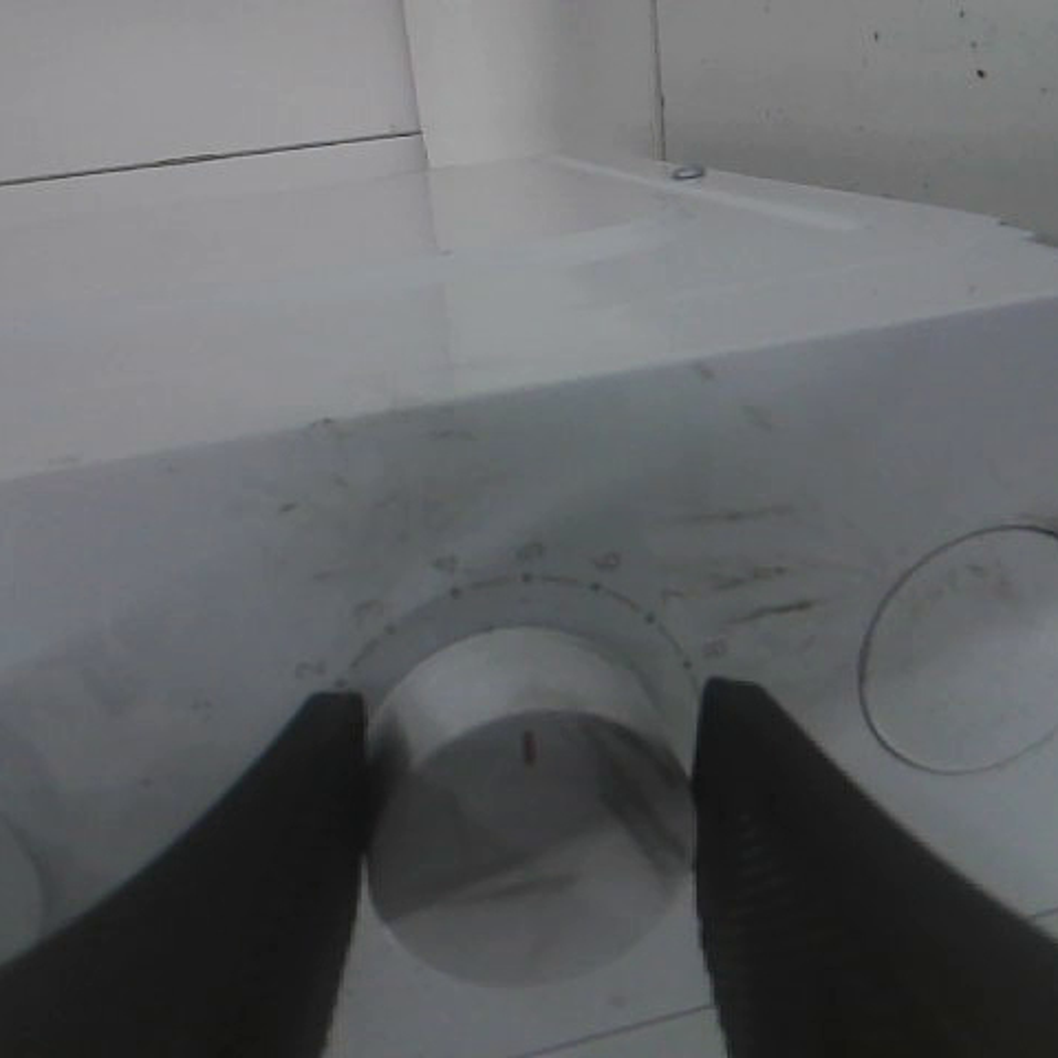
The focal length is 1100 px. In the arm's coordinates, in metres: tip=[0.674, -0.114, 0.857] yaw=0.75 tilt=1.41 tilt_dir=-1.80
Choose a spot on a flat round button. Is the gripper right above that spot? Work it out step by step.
Flat round button: at (981, 651)
Where the gripper would land: (526, 771)
Error right in the picture: about -0.009 m, ignoring height (the point only appears right of the landing spot because of the viewpoint)
Error up in the picture: about -0.012 m, ignoring height (the point only appears above the landing spot because of the viewpoint)
Picture right, in the arm's axes = (cos(yaw), sin(yaw)) = (cos(0.75), sin(0.75)) = (0.732, 0.682)
Picture up, in the arm's axes = (-sin(yaw), cos(yaw)) = (-0.682, 0.732)
Move = error right * picture right + error up * picture up = -0.009 * (0.732, 0.682) + (-0.012) * (-0.682, 0.732) = (0.002, -0.015) m
Goal = tip + move = (0.674, -0.114) + (0.002, -0.015) = (0.676, -0.129) m
Length of the move = sqrt(0.002^2 + (-0.015)^2) = 0.015 m
Lined up (within 0.02 m)? 0.015 < 0.02, so yes
